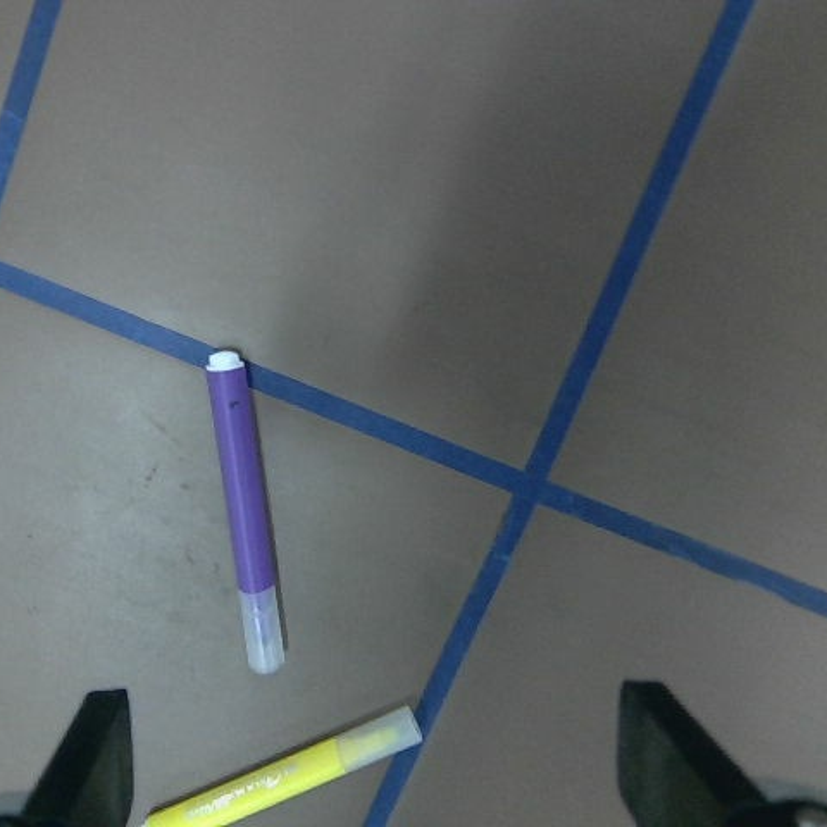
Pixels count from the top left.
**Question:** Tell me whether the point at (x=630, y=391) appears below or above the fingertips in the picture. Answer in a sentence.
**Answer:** In the picture, the point at (x=630, y=391) is above the fingertips.

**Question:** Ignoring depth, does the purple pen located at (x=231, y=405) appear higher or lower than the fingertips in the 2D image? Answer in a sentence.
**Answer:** In the 2D image, the purple pen located at (x=231, y=405) appears higher than the fingertips.

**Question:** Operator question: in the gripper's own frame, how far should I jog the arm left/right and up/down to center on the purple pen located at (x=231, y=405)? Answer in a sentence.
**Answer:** You'd move 1.6 inches to the left and 1.8 inches up.

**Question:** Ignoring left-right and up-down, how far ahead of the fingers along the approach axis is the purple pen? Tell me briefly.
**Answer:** 5.7 inches ahead.

